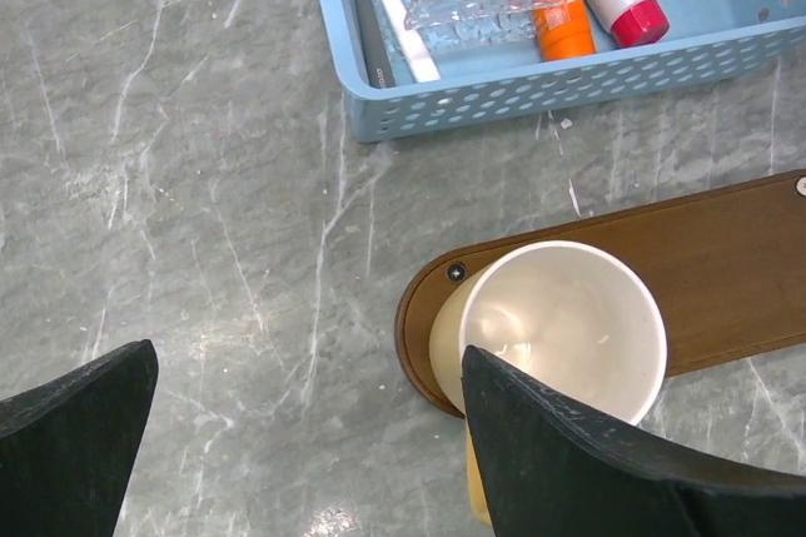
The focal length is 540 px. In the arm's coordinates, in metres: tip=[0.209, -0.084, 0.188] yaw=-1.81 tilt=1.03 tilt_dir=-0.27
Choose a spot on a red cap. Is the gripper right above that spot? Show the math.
Red cap: at (641, 26)
Going straight down, the gripper lands at: (300, 363)
Offset right in the picture ≈ 0.201 m
Offset up in the picture ≈ 0.205 m
Picture right, in the arm's axes = (cos(yaw), sin(yaw)) = (cos(-1.81), sin(-1.81)) = (-0.237, -0.972)
Picture up, in the arm's axes = (-sin(yaw), cos(yaw)) = (0.972, -0.237)
Move = offset right × picture right + offset up × picture up = 0.201 × (-0.237, -0.972) + 0.205 × (0.972, -0.237) = (0.152, -0.244) m
Target = tip + move = (0.209, -0.084) + (0.152, -0.244) = (0.361, -0.328) m
Length of the move = √(0.152² + (-0.244)²) = 0.287 m
Lined up (within 0.02 m)? 0.287 ≥ 0.02, so no
